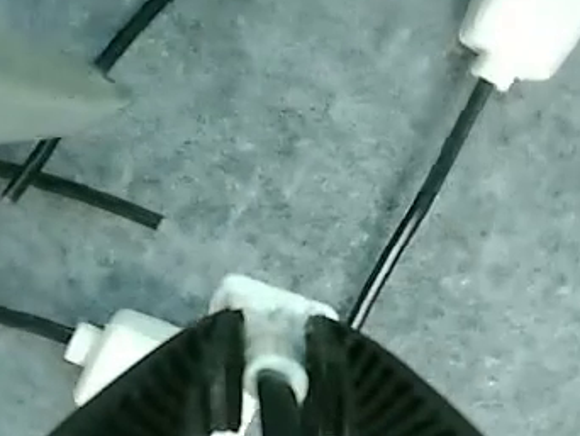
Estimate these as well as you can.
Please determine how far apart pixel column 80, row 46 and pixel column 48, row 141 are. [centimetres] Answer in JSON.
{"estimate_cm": 2.9}

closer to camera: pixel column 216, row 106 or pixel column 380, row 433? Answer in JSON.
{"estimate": "pixel column 380, row 433"}

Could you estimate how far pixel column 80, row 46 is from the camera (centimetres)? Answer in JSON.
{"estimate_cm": 22.0}

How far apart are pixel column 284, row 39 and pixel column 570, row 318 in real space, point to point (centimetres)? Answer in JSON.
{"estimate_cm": 12.6}

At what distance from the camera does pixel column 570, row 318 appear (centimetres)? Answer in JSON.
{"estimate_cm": 24.2}

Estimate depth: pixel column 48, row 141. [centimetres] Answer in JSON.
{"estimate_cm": 21.4}

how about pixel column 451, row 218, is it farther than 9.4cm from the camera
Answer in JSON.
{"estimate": true}

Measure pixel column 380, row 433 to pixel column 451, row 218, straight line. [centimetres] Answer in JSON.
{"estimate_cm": 14.2}

